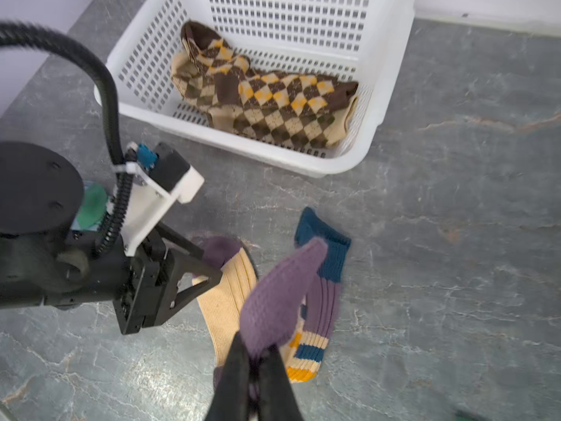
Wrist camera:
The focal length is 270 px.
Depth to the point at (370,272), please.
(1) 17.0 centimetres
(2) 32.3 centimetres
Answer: 2
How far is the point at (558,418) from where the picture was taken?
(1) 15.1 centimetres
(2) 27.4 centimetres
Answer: 2
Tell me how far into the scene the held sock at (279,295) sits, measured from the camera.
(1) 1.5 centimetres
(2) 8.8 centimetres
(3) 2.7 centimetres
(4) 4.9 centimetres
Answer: 2
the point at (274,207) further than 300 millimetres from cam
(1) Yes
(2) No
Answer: 1
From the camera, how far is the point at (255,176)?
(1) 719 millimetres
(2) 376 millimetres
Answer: 2
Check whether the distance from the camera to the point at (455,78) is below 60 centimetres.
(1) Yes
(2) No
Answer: 1
